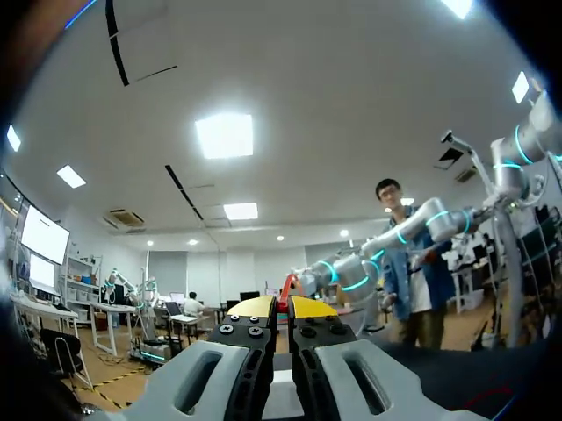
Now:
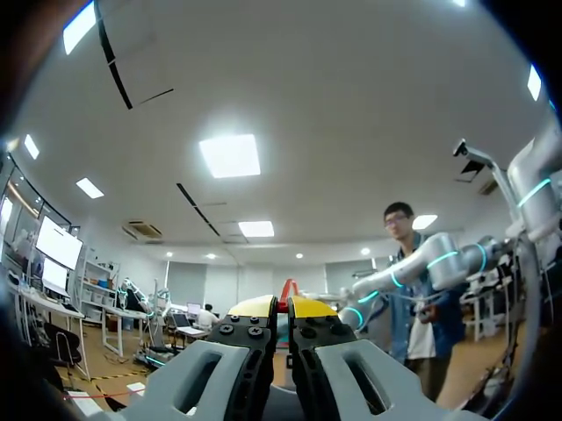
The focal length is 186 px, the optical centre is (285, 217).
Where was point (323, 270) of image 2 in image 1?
[303, 252]
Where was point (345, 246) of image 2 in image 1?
[325, 228]
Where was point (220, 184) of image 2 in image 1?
[211, 165]
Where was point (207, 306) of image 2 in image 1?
[191, 294]
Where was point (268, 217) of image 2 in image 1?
[254, 199]
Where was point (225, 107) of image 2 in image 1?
[227, 87]
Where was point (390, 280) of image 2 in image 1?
[396, 238]
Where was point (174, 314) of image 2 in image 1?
[166, 302]
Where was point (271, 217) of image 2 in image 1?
[257, 198]
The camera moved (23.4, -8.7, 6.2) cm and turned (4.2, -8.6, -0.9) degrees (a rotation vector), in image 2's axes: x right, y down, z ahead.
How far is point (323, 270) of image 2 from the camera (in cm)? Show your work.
In image 1: (303, 252)
Lens distortion: small
With the camera's turn undone = (303, 252) rotated by (-4.2, 8.6, 0.9) degrees = (332, 268)
Parallax in x = 332 - 323 = 9 px, too small to triangulate
Depth by eye ≈ 540.0 cm
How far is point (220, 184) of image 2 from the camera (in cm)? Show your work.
In image 1: (211, 165)
Lens distortion: too large to triangulate
Depth by eye ≈ 231.3 cm
